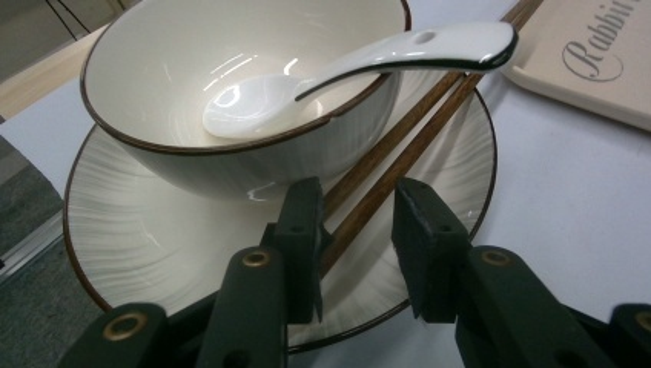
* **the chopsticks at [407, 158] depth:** 4.9 inches
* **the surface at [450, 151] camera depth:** 5.8 inches
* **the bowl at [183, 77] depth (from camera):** 5.9 inches
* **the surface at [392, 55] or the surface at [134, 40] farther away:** the surface at [134, 40]
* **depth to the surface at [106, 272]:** 4.9 inches
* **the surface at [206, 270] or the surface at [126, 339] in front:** the surface at [126, 339]
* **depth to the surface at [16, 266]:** 39.9 inches
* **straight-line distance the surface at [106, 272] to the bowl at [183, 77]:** 3.5 inches
